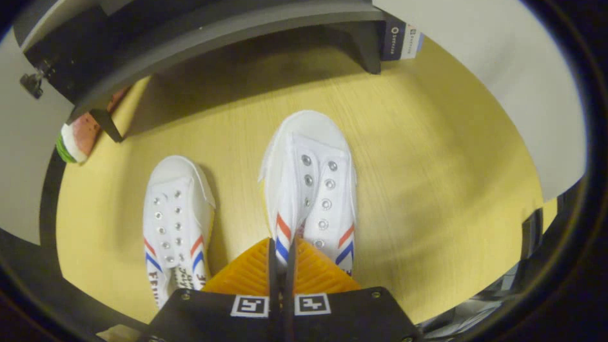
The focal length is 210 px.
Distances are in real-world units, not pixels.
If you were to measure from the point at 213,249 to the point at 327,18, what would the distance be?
11.66 inches

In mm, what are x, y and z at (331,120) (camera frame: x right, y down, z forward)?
(25, -50, 180)

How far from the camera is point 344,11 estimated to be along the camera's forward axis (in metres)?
0.147

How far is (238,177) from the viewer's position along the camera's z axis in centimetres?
22.1

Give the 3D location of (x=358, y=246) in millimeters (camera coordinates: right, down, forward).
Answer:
(53, 81, 180)

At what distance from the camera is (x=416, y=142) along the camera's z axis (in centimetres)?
21.5

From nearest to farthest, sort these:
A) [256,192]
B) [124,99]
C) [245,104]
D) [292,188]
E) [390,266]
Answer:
[292,188], [390,266], [256,192], [245,104], [124,99]

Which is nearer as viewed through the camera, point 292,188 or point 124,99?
point 292,188

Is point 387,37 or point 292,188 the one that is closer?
point 292,188

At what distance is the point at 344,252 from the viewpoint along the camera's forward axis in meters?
0.145

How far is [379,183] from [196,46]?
0.251 m

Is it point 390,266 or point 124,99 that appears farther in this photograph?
point 124,99

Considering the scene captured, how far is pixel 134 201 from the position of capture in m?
0.222

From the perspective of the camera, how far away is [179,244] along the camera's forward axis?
15.3cm

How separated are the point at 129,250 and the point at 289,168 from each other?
0.883ft

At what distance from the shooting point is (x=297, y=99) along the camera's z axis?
10.13 inches

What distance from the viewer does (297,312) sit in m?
0.064

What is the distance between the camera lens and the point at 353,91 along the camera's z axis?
25.4cm

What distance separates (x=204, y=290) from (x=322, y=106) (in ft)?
0.801

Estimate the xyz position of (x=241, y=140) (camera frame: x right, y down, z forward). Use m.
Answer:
(-0.076, -0.042, 0.240)

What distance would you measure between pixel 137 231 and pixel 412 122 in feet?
1.298

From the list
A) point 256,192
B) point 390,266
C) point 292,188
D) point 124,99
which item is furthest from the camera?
point 124,99

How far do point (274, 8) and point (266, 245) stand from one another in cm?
27.8
